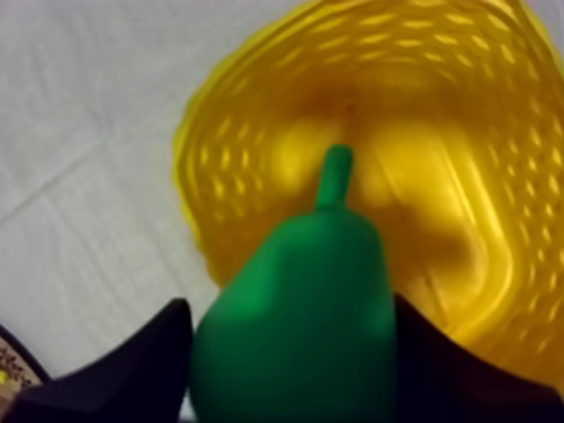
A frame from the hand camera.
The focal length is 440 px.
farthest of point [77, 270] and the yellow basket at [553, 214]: Point [77, 270].
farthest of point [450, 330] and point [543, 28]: Point [450, 330].
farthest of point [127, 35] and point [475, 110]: Point [127, 35].
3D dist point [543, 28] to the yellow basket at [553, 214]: 10.4cm.
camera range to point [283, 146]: 27.1cm.
